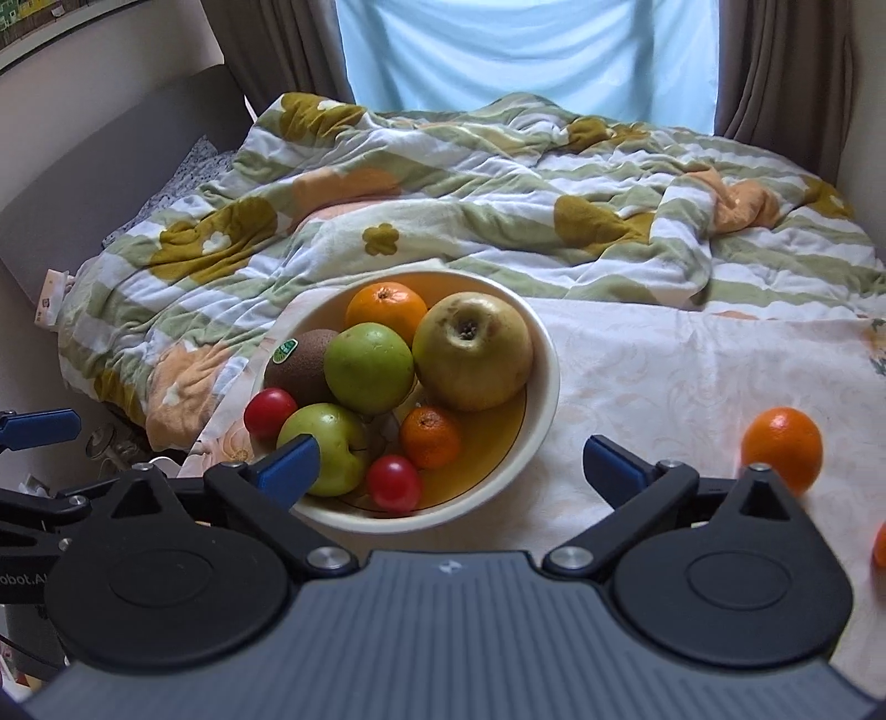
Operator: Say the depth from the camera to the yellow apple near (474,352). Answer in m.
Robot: 0.216
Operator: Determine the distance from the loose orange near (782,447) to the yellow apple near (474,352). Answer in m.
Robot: 0.183
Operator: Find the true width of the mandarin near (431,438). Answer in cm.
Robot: 3.5
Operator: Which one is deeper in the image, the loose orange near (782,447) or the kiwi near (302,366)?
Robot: kiwi
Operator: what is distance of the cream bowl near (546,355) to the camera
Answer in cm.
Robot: 23.8
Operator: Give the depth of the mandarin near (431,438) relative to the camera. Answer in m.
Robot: 0.215
